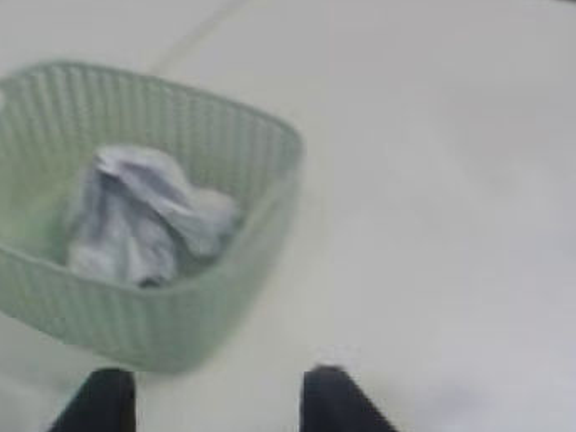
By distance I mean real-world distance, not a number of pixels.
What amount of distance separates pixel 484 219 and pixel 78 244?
0.836ft

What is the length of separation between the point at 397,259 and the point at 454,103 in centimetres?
16.8

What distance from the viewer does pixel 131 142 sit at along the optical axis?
53.5cm

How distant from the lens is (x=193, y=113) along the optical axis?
1.649 ft

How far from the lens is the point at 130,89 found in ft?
1.687

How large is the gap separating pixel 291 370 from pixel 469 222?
16.1cm

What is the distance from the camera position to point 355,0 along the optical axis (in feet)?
2.434

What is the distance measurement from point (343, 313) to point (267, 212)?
0.096 meters

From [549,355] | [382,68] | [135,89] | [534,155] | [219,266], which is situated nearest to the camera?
[219,266]

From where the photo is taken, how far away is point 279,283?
19.68 inches

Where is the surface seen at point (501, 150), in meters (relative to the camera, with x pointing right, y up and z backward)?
(0.145, 0.045, -0.588)

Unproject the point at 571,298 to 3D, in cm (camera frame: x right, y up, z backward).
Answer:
(16.0, -4.7, -49.3)

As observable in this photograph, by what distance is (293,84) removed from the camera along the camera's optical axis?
25.60 inches

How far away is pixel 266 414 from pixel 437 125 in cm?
27.1

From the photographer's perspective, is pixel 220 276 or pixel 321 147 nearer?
pixel 220 276

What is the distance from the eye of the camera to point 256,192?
507mm

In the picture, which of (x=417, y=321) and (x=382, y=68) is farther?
(x=382, y=68)

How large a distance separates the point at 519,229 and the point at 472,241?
0.103ft

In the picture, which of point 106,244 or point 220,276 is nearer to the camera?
point 220,276

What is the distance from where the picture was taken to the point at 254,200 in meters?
0.511

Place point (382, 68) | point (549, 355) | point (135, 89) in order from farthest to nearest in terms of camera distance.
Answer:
1. point (382, 68)
2. point (135, 89)
3. point (549, 355)

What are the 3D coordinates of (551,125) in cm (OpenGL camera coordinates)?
(18.4, 6.4, -60.9)

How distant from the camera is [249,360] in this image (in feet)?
1.505
